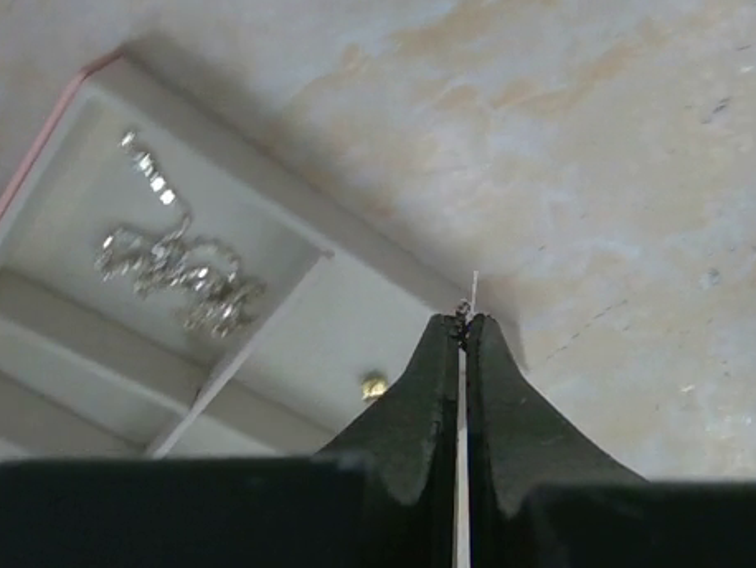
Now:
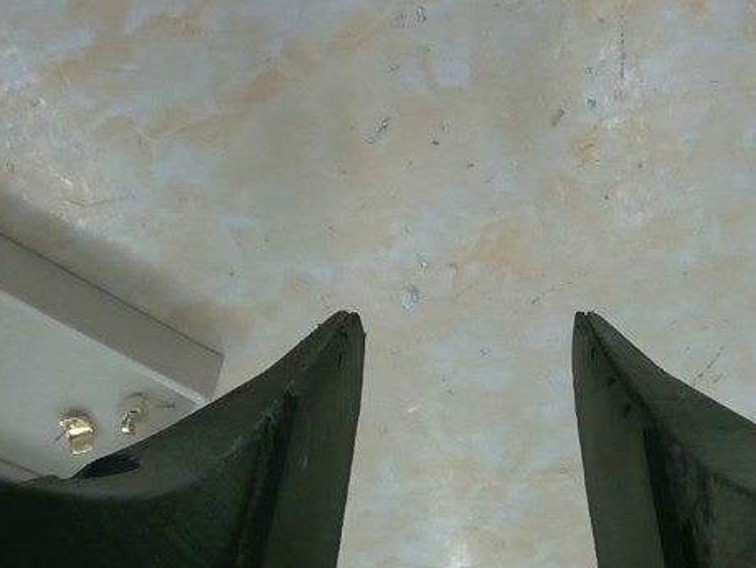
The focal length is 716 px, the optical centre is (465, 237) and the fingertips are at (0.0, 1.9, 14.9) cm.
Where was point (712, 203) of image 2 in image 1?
out of view
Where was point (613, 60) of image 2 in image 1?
out of view
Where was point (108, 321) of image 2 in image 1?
[434, 291]
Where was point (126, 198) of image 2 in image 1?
[455, 169]
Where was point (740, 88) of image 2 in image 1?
out of view
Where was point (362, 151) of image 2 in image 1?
[694, 131]
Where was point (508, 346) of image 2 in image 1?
out of view
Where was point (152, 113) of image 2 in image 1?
[497, 84]
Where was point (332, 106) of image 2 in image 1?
[674, 84]
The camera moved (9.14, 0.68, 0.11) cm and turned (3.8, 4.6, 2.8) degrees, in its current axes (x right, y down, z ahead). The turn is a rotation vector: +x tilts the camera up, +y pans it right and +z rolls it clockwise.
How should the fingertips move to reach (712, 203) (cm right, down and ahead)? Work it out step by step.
Same point in image 1: out of view, so can't triangulate
Estimated depth ≈ 27.2 cm
Right of the camera = (x - centre x) * depth / focal length = (712 - 465) * 27.2 / 716 = 9.4 cm
Down from the camera = (y - centre y) * depth / focal length = (203 - 237) * 27.2 / 716 = -1.3 cm
From the fingertips = (right, down, depth) - fingertips = (9.4, -1.3, 27.2) - (0.0, 1.9, 14.9) = (9.4, -3.2, 12.3) cm
Between the fingers? no
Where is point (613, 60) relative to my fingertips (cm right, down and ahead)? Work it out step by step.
Same point in image 1: out of view, so can't triangulate
Estimated depth ≈ 24.6 cm
Right of the camera = (x - centre x) * depth / focal length = (613 - 465) * 24.6 / 716 = 5.1 cm
Down from the camera = (y - centre y) * depth / focal length = (60 - 237) * 24.6 / 716 = -6.1 cm
From the fingertips = (right, down, depth) - fingertips = (5.1, -6.1, 24.6) - (0.0, 1.9, 14.9) = (5.1, -8.0, 9.7) cm
Between the fingers? no
